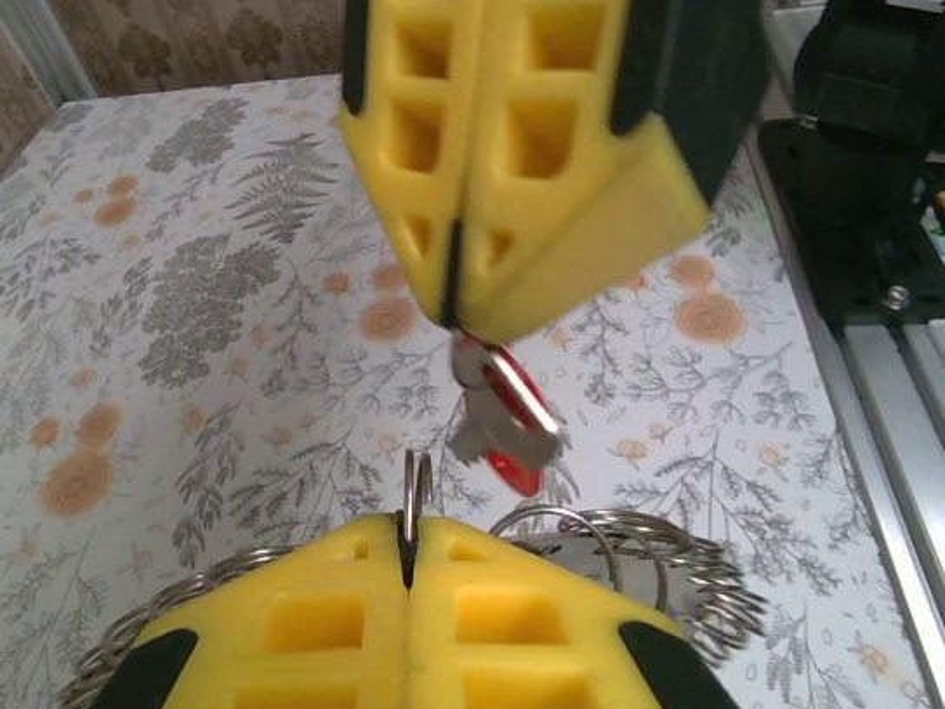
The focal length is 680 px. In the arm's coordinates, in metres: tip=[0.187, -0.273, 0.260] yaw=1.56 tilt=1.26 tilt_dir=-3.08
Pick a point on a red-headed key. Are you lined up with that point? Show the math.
Red-headed key: at (508, 410)
Spot straight below the gripper: below the image
Gap right in the image ≈ 0.017 m
Gap up in the image ≈ 0.026 m
Image right, in the arm's axes = (cos(yaw), sin(yaw)) = (cos(1.56), sin(1.56)) = (0.011, 1.000)
Image up, in the arm's axes = (-sin(yaw), cos(yaw)) = (-1.000, 0.011)
Move = gap right × image right + gap up × image up = 0.017 × (0.011, 1.000) + 0.026 × (-1.000, 0.011) = (-0.026, 0.017) m
Target = tip + move = (0.187, -0.273) + (-0.026, 0.017) = (0.161, -0.256) m
Distance to move = √((-0.026)² + 0.017²) = 0.031 m
Lined up (within 0.02 m)? 0.031 ≥ 0.02, so no
